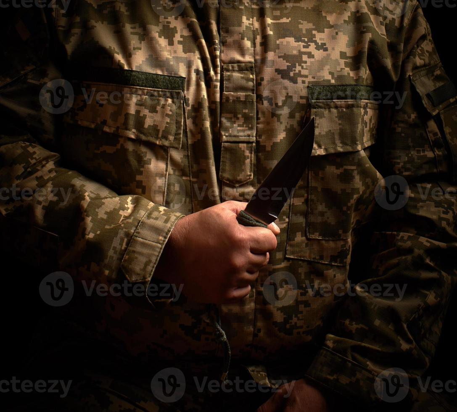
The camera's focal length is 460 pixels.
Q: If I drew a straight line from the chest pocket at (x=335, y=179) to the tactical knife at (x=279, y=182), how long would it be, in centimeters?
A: Around 9.1 cm.
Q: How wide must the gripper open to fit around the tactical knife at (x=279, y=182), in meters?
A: Around 0.028 m.
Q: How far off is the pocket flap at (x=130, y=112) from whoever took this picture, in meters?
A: Around 0.470 m.
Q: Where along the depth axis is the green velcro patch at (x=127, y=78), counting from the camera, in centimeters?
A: Around 46.9 cm.
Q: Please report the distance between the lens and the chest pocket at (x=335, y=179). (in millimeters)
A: Around 497 mm.
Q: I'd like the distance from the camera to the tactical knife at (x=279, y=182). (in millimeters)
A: Around 436 mm.
